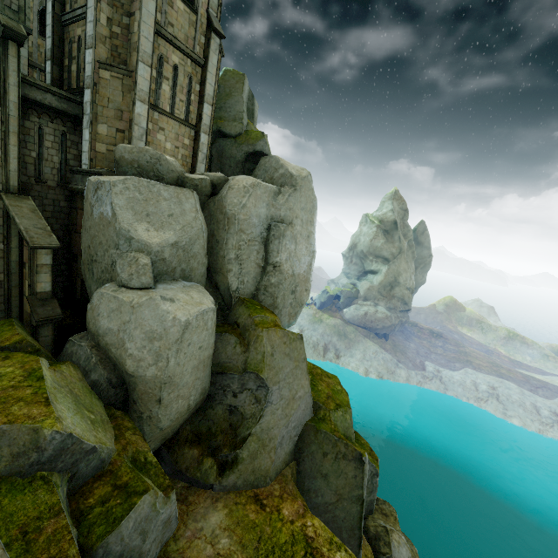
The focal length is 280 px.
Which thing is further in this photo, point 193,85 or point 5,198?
point 193,85

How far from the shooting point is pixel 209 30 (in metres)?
15.9

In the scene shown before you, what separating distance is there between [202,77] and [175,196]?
8831 millimetres

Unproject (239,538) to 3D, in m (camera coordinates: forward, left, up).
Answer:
(10.25, 1.46, -9.53)

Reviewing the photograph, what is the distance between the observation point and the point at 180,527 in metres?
10.3

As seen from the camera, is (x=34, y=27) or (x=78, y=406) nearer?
(x=78, y=406)

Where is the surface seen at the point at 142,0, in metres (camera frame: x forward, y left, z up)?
(12.48, 6.10, 12.46)

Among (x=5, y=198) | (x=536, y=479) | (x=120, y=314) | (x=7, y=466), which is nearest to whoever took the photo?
(x=7, y=466)

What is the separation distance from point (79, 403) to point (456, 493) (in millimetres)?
43201

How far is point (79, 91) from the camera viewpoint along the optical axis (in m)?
13.9

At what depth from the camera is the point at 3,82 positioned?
11.1 metres

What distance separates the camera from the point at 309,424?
48.1 ft

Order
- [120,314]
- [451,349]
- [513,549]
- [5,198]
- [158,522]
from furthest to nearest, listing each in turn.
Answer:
1. [451,349]
2. [513,549]
3. [5,198]
4. [120,314]
5. [158,522]

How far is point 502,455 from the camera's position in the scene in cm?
3491

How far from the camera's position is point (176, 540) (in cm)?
982

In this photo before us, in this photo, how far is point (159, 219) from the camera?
12242mm

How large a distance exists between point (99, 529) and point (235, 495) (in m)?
6.52

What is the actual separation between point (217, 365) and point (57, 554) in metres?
8.19

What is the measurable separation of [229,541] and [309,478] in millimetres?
4999

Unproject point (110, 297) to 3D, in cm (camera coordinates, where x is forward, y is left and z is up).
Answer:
(1056, 639, -71)

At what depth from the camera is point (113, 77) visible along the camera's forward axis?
516 inches

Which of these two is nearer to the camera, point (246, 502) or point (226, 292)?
point (246, 502)

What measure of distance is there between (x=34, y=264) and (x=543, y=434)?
2263 inches
